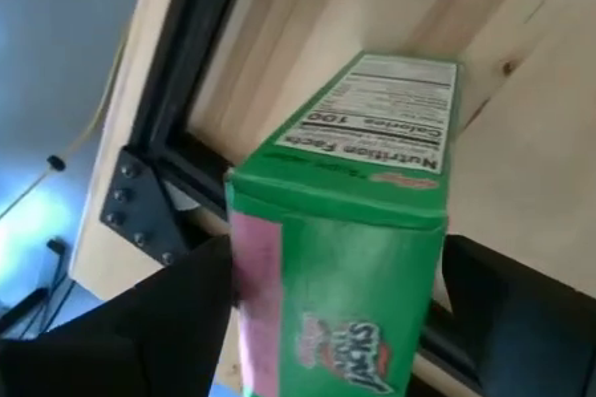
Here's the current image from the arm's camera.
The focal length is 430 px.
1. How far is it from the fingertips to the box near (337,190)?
1.5 in, roughly.
